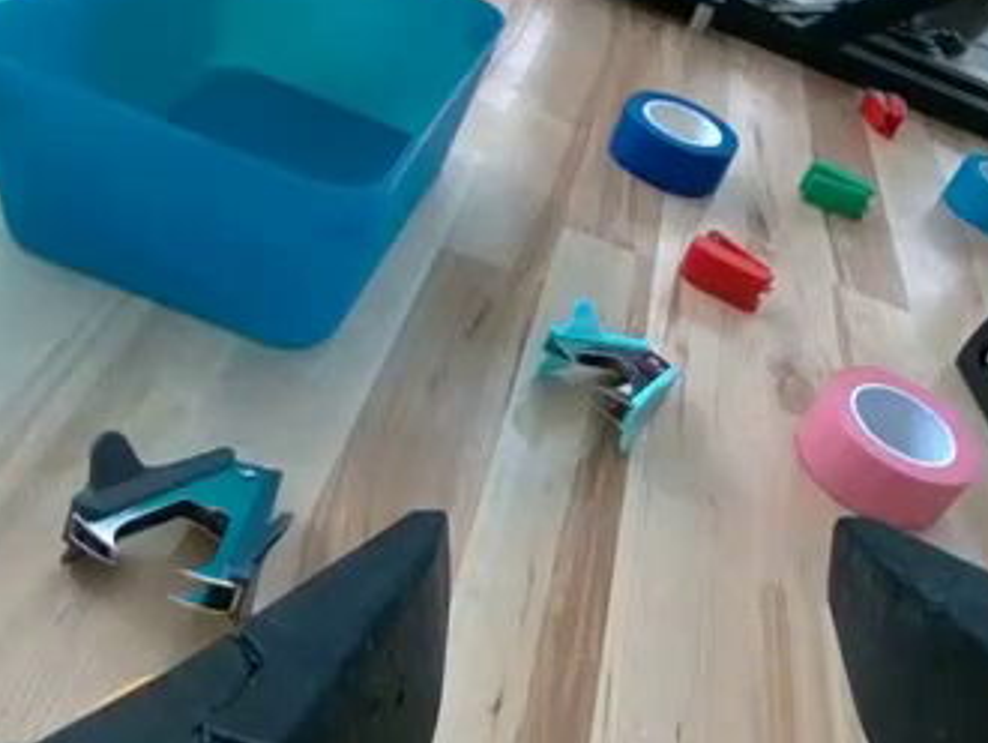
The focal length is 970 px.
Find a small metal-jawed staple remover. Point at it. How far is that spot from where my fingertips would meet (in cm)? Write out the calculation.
Where the fingertips would meet: pixel (647, 576), depth ~ 11.0 cm
Small metal-jawed staple remover: pixel (208, 489), depth ~ 24.4 cm
Ahead = object depth - fingertip depth = 24.4 - 11.0 = 13.4 cm
Right of the fingertips ~ -9.8 cm
Down from the fingertips ~ 0.2 cm
Distance = sqrt(ahead**2 + right**2 + down**2) = sqrt(13.4**2 + (-9.8)**2 + 0.2**2) = 16.6 cm
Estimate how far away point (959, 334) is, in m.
0.481
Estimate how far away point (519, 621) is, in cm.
26.7
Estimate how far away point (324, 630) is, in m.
0.076
